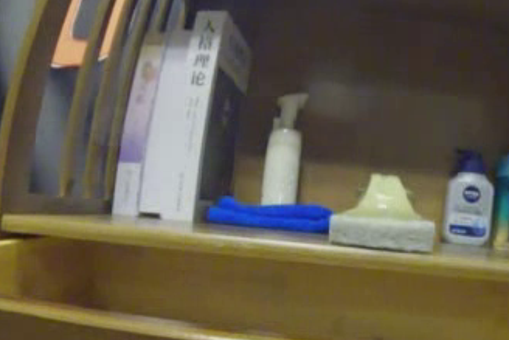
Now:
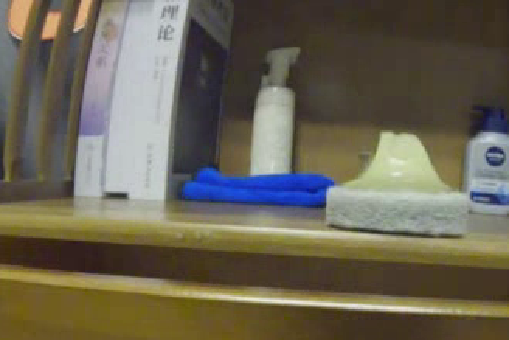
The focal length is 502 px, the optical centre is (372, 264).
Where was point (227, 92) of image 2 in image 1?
[243, 130]
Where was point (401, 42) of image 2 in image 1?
[394, 92]
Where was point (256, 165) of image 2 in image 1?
[267, 195]
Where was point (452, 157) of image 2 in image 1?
[435, 194]
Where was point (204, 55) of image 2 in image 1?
[227, 98]
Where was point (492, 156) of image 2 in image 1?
[469, 193]
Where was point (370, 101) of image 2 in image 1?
[365, 142]
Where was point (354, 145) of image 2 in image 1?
[350, 181]
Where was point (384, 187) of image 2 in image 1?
[372, 215]
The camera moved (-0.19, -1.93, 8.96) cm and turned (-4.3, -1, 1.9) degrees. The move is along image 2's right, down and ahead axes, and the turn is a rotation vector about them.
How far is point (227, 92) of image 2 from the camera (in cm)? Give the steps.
Match in image 1: (243, 130)
Lens distortion: too large to triangulate
Depth by eye: about 54.1 cm
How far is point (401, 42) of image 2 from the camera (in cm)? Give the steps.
Match in image 1: (394, 92)
Lens distortion: too large to triangulate
Depth by eye: about 54.1 cm
